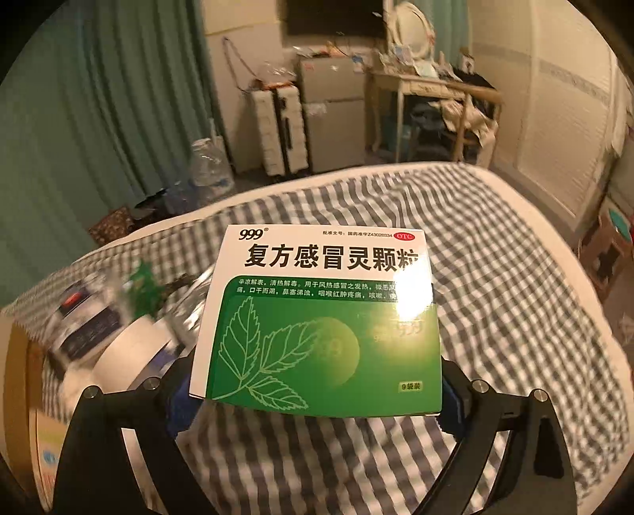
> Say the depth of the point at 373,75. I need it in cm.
131.7 cm
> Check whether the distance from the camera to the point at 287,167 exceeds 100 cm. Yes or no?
Yes
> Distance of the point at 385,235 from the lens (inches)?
3.9 in
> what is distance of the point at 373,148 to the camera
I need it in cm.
175.9 cm
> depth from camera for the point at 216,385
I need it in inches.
2.8 in
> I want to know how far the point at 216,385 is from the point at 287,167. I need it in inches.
61.6 in
